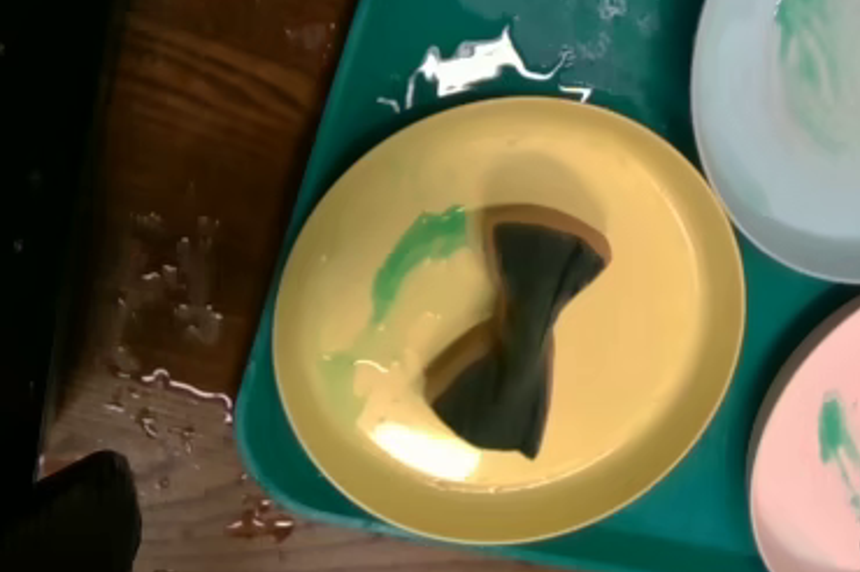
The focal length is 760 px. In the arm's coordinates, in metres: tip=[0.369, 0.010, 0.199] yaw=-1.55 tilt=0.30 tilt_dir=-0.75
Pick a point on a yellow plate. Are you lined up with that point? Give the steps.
Yellow plate: pixel (665, 342)
Where the gripper would land: (390, 194)
Gap right in the image: about 0.117 m
Gap up in the image: about -0.069 m
Image right, in the arm's axes = (cos(yaw), sin(yaw)) = (cos(-1.55), sin(-1.55)) = (0.021, -1.000)
Image up, in the arm's axes = (-sin(yaw), cos(yaw)) = (1.000, 0.021)
Move = gap right * image right + gap up * image up = 0.117 * (0.021, -1.000) + (-0.069) * (1.000, 0.021) = (-0.067, -0.118) m
New position = tip + move = (0.369, 0.010) + (-0.067, -0.118) = (0.302, -0.108) m
Distance to move = sqrt((-0.067)^2 + (-0.118)^2) = 0.136 m
Lined up (within 0.02 m)? 0.136 >= 0.02, so no
